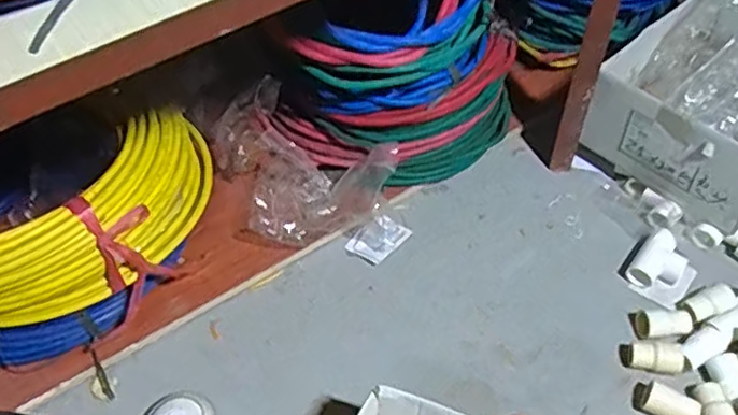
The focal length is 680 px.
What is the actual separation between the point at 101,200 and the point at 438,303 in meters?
0.373

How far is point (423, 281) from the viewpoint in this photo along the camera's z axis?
0.793 metres

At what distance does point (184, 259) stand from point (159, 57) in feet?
1.287

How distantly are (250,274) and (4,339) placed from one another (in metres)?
0.257

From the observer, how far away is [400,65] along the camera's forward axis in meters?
0.721

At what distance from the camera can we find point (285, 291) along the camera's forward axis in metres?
0.795

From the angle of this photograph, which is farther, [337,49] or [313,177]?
[313,177]

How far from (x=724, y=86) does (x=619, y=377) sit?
0.344 metres

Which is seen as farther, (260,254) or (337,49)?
(260,254)

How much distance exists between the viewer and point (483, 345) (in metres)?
0.741

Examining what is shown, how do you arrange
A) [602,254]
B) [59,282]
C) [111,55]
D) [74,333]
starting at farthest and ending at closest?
[602,254], [74,333], [59,282], [111,55]

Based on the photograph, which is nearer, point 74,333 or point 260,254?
point 74,333

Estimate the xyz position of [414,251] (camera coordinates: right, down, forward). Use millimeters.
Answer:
(55, 52, 816)

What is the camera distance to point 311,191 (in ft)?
2.733

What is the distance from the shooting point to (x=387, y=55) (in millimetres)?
721

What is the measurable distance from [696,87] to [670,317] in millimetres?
256

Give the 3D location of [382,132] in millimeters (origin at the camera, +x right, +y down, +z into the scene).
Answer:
(16, -89, 812)

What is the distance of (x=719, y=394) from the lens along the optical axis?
669 mm

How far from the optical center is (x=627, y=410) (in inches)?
27.08

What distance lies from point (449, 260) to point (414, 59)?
0.788 ft

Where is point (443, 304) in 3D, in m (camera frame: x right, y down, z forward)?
(0.084, 0.110, 0.772)

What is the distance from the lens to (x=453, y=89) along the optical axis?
0.784 metres

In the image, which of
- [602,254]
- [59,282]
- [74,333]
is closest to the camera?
[59,282]
